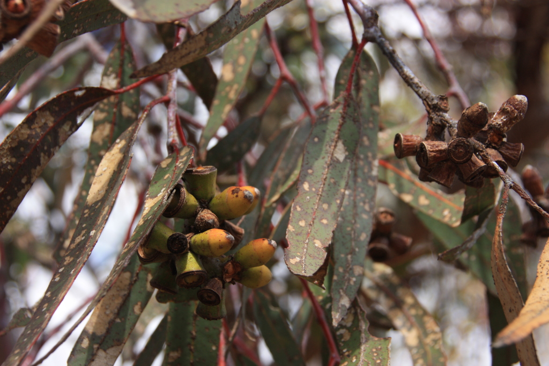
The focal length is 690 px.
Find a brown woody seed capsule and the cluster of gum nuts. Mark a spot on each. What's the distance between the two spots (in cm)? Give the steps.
Brown woody seed capsule: pixel (509, 113), depth ≈ 21.0 cm
Cluster of gum nuts: pixel (206, 243), depth ≈ 19.5 cm
Difference across the image ≈ 9.9 cm
Depth difference = 21.0 − 19.5 = 1.5 cm
Distance = √(difference across the image² + depth difference²) = √(9.9² + 1.5²) = 10.0 cm
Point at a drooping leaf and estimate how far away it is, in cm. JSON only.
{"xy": [357, 186], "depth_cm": 24.1}
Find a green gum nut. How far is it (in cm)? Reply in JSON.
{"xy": [231, 203], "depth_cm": 20.5}
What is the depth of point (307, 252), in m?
0.202
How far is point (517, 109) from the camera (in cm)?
21.0
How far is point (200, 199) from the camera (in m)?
0.210
